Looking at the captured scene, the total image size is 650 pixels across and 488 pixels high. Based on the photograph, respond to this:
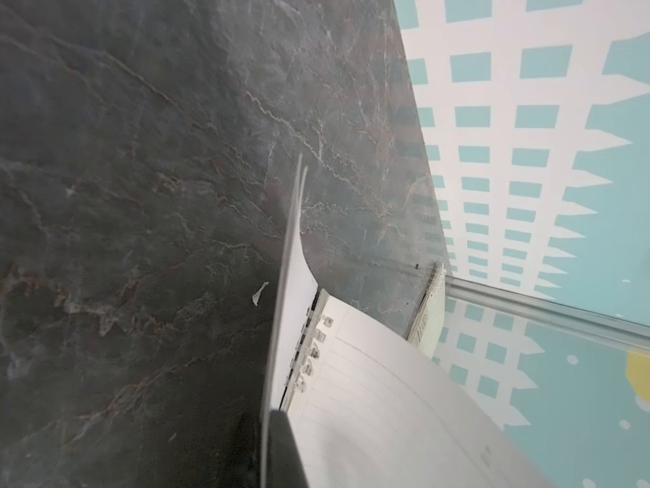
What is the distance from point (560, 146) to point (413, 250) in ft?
0.528

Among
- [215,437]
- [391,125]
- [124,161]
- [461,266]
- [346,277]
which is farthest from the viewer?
[461,266]

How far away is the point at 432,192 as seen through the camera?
1.501 ft

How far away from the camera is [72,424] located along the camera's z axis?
3.96 inches

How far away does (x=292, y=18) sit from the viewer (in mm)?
158

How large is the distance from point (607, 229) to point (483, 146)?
7.29 inches

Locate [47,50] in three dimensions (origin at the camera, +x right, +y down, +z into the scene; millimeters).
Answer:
(-67, -44, 75)

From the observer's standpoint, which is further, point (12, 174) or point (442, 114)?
point (442, 114)

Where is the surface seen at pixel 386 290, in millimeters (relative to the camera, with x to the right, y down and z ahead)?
(56, 41, 371)

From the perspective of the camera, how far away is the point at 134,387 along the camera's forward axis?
0.391 ft

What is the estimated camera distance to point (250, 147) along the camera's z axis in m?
0.150

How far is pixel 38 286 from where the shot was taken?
84mm

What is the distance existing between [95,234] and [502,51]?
1.073ft

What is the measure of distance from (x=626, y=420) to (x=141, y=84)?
0.824 metres

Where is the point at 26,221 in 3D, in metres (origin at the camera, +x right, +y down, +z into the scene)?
(-0.075, -0.005, 0.078)

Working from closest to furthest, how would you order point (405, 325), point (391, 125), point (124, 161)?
point (124, 161)
point (391, 125)
point (405, 325)

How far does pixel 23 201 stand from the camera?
0.077m

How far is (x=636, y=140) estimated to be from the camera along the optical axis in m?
0.357

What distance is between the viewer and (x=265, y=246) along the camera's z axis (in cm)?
17.4

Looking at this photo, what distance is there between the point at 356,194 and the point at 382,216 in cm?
6.5

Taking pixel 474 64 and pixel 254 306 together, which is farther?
pixel 474 64

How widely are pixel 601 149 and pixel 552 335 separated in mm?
461

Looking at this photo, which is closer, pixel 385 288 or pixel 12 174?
pixel 12 174
